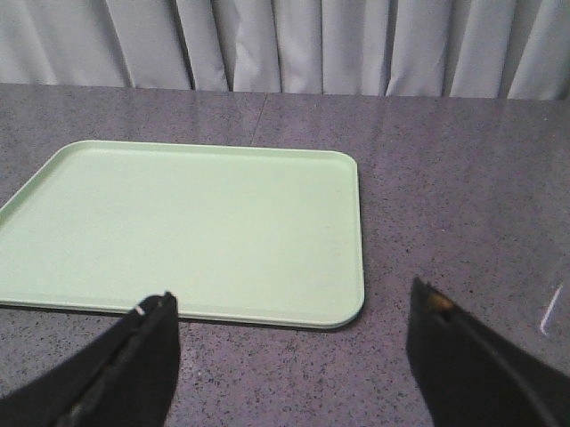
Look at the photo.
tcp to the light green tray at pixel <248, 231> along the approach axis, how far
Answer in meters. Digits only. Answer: 0.309
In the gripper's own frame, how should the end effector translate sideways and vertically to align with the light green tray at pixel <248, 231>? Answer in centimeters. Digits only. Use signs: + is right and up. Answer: (-4.0, -11.2)
